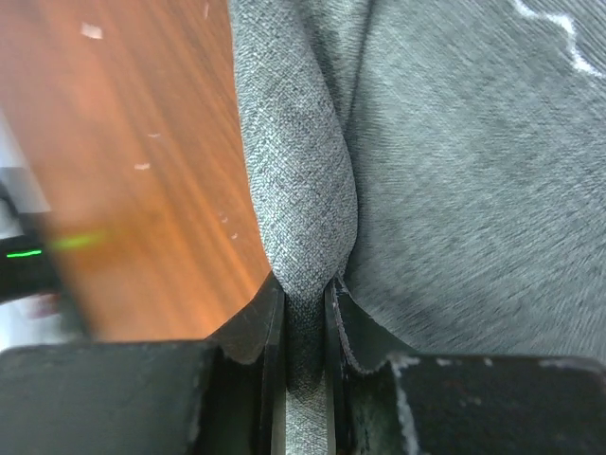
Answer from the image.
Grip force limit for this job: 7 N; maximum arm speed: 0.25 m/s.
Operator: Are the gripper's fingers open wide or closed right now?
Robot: They are closed on a fold of fabric.
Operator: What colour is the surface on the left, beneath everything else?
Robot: Reddish brown
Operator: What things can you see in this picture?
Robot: I can see a grey cloth, black gripper fingers, a brown wooden surface, and a blurry dark object with a green light or stripe at the left.
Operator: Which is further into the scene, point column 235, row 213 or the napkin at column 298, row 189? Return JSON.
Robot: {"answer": "point column 235, row 213"}
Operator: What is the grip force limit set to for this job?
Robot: 7 N
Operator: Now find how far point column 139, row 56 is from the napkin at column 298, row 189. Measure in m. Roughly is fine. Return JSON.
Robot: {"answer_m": 0.16}
